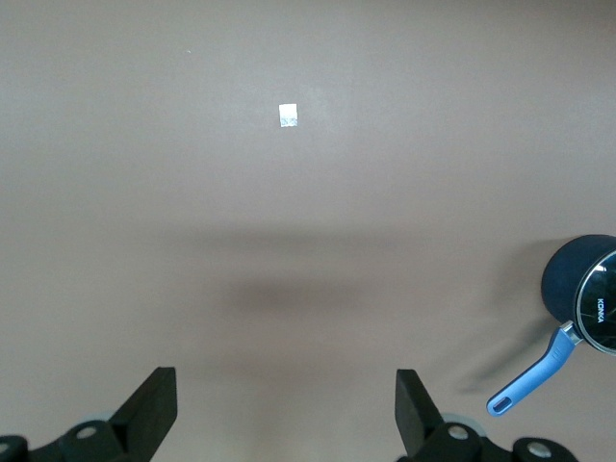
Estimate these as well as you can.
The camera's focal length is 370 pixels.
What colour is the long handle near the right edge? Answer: Blue
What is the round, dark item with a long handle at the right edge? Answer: A cooking pot
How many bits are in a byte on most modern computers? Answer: Eight
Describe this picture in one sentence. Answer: Two black gripper fingers reach in from the bottom over a plain greyish-beige surface, with a small pale square near the top and a cooking pot partly in view on the right.
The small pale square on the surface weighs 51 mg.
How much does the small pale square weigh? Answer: 51 mg
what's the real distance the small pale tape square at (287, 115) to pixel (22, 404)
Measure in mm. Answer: 654 millimeters
